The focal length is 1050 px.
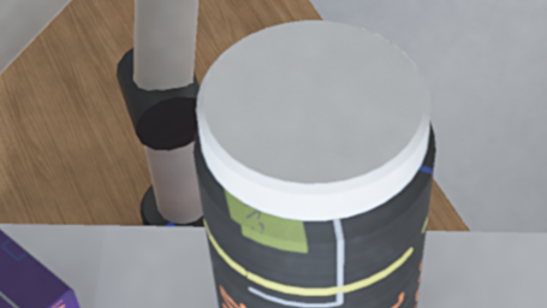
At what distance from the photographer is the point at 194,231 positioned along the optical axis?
426mm

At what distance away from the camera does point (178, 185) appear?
1.035 metres

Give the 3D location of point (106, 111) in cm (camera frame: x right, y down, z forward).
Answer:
(-19.1, -4.8, 123.3)

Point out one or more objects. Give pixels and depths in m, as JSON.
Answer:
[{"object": "jar", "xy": [315, 206], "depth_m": 0.281}]

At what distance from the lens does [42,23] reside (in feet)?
2.670

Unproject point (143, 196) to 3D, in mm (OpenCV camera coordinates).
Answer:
(-135, 45, 1111)

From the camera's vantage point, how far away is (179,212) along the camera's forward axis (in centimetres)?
106.8

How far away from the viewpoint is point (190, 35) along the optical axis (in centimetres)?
90.0

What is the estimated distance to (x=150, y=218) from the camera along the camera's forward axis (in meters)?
1.089

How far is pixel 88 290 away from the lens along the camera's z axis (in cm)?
41.1

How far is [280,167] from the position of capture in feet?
0.921
